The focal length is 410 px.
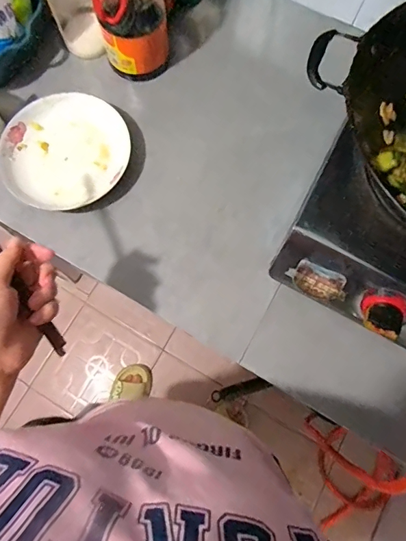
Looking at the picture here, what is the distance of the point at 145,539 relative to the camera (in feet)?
0.735

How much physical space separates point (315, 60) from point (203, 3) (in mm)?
370

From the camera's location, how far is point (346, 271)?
0.501 m

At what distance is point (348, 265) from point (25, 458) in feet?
1.281

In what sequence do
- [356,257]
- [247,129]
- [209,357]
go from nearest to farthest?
[356,257], [247,129], [209,357]

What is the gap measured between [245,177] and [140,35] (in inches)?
10.25

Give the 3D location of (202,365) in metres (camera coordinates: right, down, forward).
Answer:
(-0.003, 0.287, 1.297)

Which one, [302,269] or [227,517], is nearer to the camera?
[227,517]

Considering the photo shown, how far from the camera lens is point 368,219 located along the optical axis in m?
0.475

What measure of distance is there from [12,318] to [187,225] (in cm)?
30.0

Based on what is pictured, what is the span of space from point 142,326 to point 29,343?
914 mm

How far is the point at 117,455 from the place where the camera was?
28.0cm

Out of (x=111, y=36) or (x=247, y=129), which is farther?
(x=247, y=129)

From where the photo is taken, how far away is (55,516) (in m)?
0.226

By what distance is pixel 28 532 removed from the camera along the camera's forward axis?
216 mm

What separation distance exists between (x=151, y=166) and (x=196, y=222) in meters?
0.114

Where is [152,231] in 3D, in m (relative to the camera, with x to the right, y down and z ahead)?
(-0.075, -0.059, 0.597)

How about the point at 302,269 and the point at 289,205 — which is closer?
the point at 302,269

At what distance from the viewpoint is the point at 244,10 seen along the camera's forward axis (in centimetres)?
68.2

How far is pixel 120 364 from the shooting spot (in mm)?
1267

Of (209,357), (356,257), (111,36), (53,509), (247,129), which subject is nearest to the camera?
(53,509)

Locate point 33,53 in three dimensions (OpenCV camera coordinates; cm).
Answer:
(-28.5, -36.5, 64.4)

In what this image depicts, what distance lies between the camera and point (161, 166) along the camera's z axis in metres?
0.623
